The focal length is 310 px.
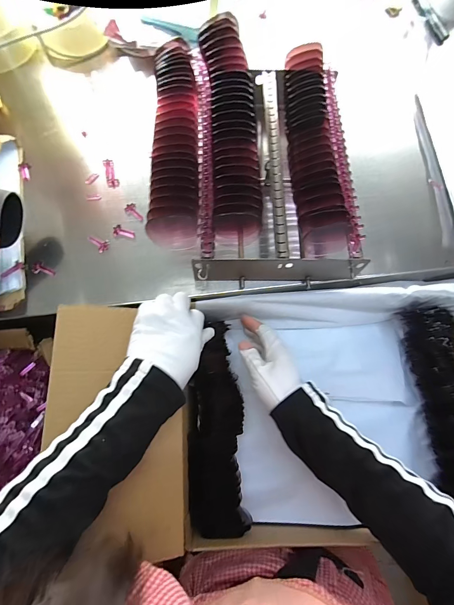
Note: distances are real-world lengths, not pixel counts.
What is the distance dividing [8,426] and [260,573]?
0.360m

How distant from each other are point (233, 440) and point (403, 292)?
301 mm

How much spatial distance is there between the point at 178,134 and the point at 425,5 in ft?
2.060

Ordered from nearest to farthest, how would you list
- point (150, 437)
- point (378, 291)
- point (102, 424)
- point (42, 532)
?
point (42, 532), point (102, 424), point (150, 437), point (378, 291)

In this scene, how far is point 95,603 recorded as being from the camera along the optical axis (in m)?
0.192

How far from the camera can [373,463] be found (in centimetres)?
32.2

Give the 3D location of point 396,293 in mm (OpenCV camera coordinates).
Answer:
(229, -13, 424)

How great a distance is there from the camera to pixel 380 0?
62.0 cm

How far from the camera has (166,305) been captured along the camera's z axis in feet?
1.180

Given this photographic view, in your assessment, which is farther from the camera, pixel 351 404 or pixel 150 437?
pixel 351 404

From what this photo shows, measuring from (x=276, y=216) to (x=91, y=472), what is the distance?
1.058ft

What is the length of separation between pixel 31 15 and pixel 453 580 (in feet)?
2.979

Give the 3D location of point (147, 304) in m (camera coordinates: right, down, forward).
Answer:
(-0.091, 0.002, 0.358)

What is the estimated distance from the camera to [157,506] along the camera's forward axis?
1.130ft

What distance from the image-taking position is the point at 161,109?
38.5cm

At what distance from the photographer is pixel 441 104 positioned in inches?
27.87

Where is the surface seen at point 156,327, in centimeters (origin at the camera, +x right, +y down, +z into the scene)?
(-7.8, 2.7, 34.6)

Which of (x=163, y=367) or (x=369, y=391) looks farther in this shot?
(x=369, y=391)

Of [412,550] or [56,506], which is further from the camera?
[412,550]

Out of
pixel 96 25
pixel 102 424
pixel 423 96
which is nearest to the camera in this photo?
pixel 102 424

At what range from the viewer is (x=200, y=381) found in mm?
424

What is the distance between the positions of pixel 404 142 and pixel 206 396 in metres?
0.537

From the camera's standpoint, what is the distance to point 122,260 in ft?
2.664
